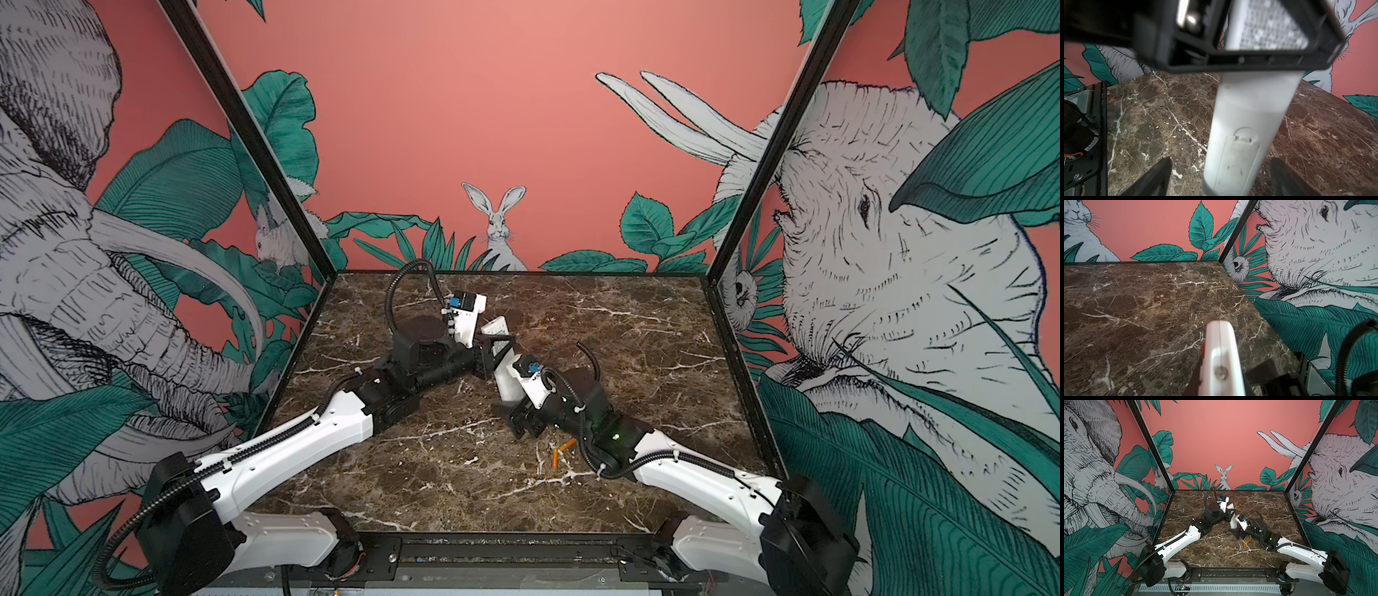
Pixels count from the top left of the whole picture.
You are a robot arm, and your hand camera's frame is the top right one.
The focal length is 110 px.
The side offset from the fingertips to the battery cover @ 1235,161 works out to 13 millimeters right.
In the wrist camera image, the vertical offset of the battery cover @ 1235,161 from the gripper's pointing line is 9 millimeters up.
